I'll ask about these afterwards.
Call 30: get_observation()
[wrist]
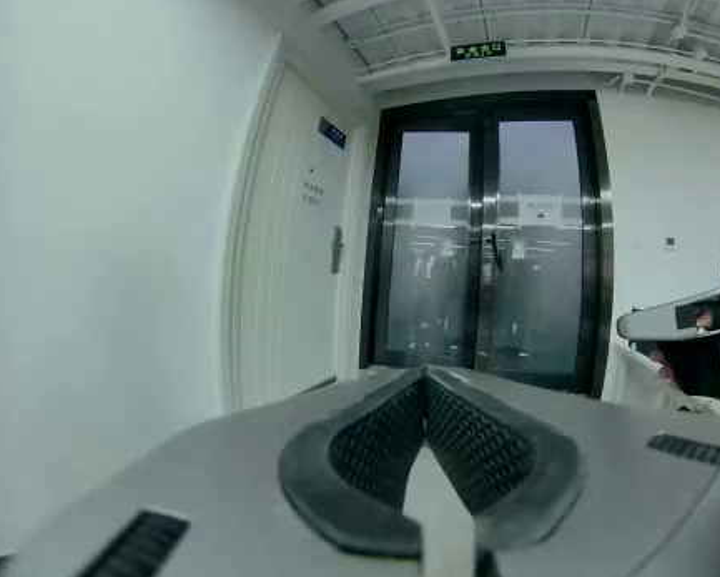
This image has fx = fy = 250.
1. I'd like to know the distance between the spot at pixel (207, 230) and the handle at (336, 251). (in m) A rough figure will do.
They're about 0.9 metres apart.
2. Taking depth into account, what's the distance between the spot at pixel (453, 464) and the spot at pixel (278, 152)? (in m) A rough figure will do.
~1.5 metres
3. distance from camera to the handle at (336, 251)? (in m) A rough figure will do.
It's about 1.8 metres away.
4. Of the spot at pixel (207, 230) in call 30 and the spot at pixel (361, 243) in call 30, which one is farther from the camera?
That's the spot at pixel (361, 243) in call 30.
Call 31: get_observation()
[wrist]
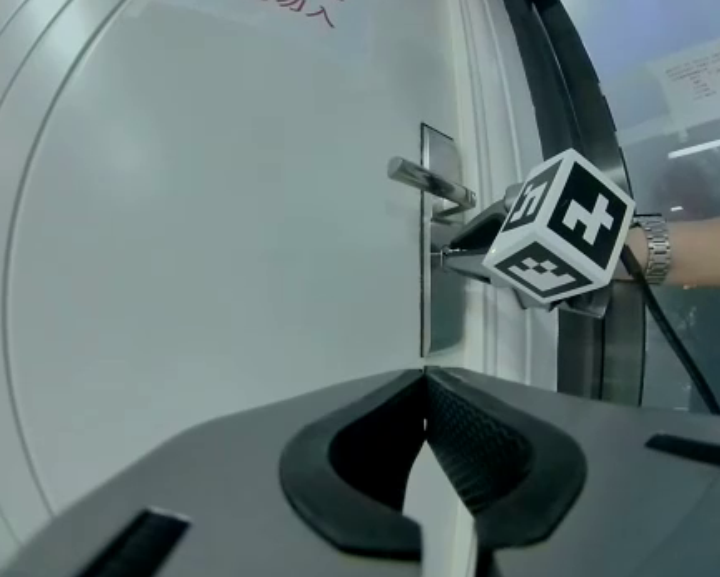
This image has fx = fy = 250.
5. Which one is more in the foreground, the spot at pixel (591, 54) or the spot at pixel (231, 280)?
the spot at pixel (231, 280)
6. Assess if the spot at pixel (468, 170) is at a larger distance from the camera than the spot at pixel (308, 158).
Yes.
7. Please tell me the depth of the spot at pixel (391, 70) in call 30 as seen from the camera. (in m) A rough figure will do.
1.5 metres.
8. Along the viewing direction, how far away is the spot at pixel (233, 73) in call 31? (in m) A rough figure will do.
0.2 metres from the camera.
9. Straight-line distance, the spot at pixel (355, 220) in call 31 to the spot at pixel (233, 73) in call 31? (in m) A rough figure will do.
I get 0.2 metres.
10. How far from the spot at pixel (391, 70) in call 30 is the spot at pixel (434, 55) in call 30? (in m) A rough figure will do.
It's about 0.4 metres.
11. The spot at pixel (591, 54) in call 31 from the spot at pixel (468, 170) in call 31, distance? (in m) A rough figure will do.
Just about 0.7 metres.
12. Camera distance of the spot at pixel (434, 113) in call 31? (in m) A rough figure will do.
Looks like 0.3 metres.
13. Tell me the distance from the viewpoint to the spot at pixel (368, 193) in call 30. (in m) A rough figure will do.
Close to 2.0 metres.
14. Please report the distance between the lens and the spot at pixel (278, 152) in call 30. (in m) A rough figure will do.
About 1.3 metres.
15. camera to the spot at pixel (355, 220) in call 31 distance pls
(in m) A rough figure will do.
Somewhere near 0.3 metres.
